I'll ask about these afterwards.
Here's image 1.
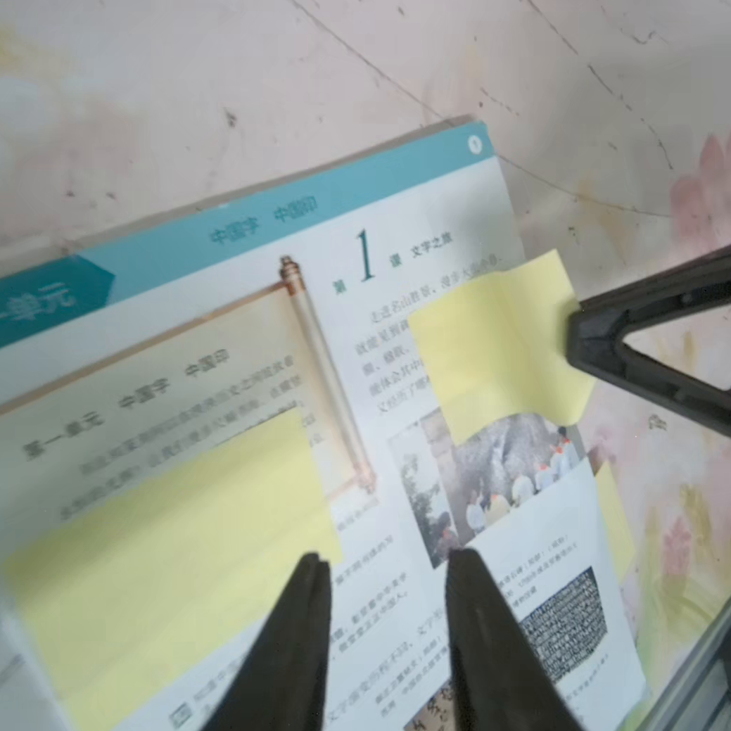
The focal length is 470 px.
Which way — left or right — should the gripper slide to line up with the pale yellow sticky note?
left

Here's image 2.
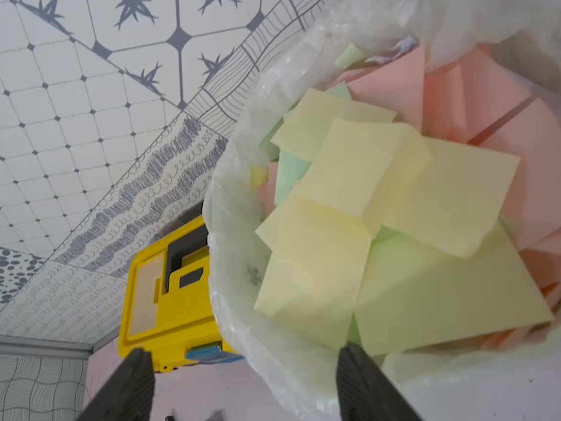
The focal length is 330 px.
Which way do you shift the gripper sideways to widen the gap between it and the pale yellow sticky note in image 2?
left

